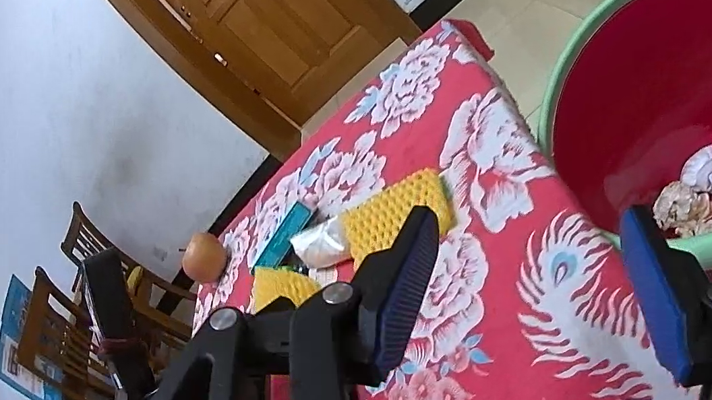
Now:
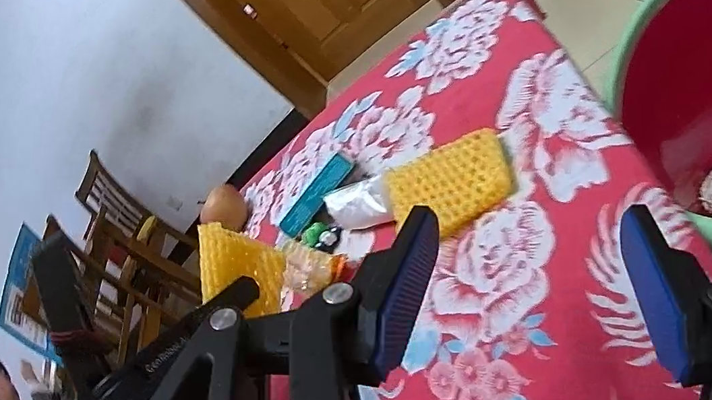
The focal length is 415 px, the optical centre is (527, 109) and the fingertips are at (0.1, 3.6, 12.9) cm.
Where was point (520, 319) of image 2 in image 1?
[462, 340]
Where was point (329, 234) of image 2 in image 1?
[297, 273]
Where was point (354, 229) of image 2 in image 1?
[319, 267]
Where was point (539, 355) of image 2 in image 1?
[479, 371]
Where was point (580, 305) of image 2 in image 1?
[512, 325]
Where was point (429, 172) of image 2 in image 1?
[378, 212]
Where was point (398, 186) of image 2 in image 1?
[352, 226]
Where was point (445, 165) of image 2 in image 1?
[392, 204]
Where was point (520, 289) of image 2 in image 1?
[460, 313]
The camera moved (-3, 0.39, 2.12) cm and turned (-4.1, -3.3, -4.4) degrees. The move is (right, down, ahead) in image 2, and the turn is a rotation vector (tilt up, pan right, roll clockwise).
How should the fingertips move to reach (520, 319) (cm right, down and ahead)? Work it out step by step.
Same point in image 1: (462, 340)
Lens distortion: too large to triangulate
Depth ≈ 19.2 cm
Right of the camera ≈ -0.3 cm
Down from the camera ≈ 10.7 cm
From the fingertips = (right, down, depth) − fingertips = (-0.3, 10.7, 19.2) − (0.1, 3.6, 12.9) = (-0.4, 7.1, 6.3) cm
If I closed now, would that point be between the fingertips? no
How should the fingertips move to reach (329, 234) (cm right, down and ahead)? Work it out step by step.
Same point in image 1: (297, 273)
Lens distortion: too large to triangulate
Depth ≈ 30.1 cm
Right of the camera ≈ -16.2 cm
Down from the camera ≈ 10.2 cm
From the fingertips = (right, down, depth) − fingertips = (-16.2, 10.2, 30.1) − (0.1, 3.6, 12.9) = (-16.3, 6.6, 17.2) cm
If I closed now, would that point be between the fingertips? no
